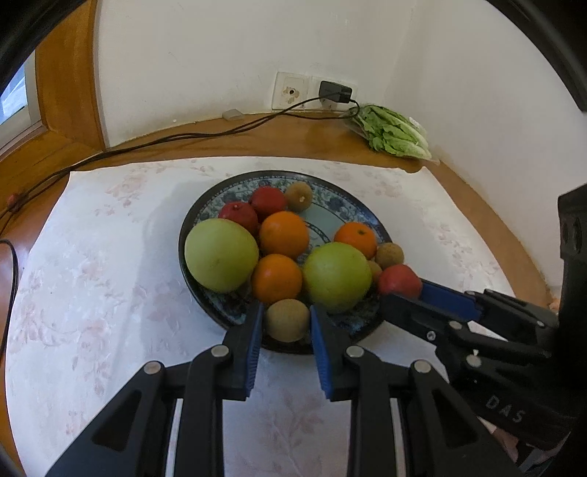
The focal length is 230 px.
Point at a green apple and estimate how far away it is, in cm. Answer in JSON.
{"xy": [221, 250], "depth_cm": 11.3}
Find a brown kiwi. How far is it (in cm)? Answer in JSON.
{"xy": [298, 194], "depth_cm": 19.2}
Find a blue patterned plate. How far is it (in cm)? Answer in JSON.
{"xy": [333, 207], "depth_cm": 21.9}
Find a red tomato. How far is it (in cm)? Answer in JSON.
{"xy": [398, 279], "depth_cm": 12.9}
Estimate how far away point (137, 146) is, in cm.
25.7
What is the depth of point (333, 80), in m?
0.42
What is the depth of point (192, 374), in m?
0.06
